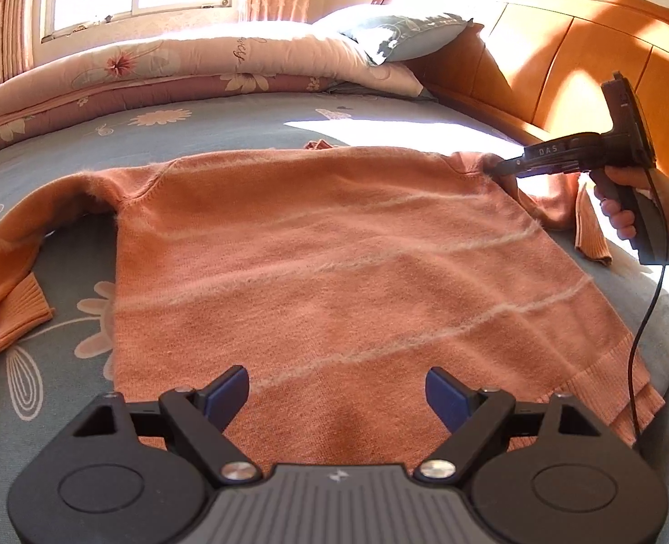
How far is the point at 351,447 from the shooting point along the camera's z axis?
6.47 inches

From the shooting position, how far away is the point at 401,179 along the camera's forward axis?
410mm

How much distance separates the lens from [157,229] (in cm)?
27.8

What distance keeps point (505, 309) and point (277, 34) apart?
0.939 m

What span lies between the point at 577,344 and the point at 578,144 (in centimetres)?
19.1

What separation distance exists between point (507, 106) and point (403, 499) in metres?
1.059

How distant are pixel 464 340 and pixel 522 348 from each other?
0.156ft

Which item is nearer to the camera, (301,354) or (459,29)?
(301,354)

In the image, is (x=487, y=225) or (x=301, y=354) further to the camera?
(x=487, y=225)

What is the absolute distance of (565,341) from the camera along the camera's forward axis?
0.243 m

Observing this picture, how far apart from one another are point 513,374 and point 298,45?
94.8 cm

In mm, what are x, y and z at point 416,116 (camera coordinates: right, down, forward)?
(210, -404, 796)

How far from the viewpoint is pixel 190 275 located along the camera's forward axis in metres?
0.254

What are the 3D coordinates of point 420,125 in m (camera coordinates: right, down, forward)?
(0.198, -0.344, 0.723)

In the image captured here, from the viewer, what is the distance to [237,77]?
803 millimetres

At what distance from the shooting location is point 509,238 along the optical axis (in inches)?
13.72

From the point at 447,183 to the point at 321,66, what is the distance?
0.661 meters

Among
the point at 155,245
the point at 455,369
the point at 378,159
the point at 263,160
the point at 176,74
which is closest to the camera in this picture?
the point at 455,369

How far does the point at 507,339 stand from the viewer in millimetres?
230

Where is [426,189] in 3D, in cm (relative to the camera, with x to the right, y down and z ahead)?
(11.5, -10.5, 40.8)

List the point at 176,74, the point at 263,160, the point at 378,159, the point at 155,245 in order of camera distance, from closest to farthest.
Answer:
the point at 155,245
the point at 263,160
the point at 378,159
the point at 176,74

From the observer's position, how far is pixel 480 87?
882 mm

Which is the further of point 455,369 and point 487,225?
point 487,225
